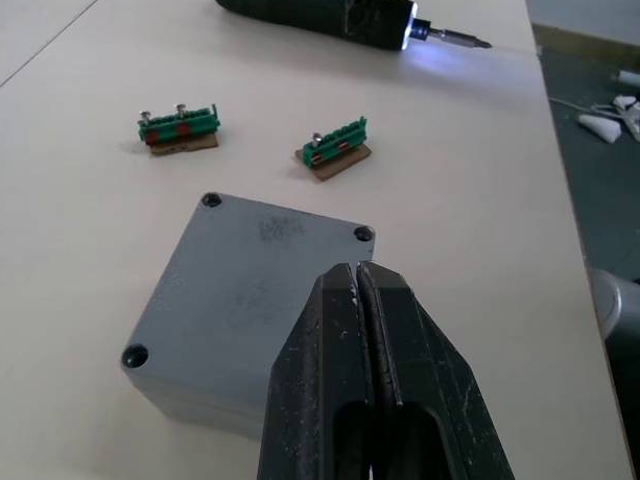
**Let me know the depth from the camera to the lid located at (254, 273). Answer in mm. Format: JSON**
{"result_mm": 145}

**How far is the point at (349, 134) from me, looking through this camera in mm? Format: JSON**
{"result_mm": 266}

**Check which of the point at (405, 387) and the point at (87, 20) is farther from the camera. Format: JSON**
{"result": "point at (87, 20)"}

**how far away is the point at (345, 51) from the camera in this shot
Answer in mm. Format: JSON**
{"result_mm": 367}

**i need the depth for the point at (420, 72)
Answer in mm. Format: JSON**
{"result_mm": 362}

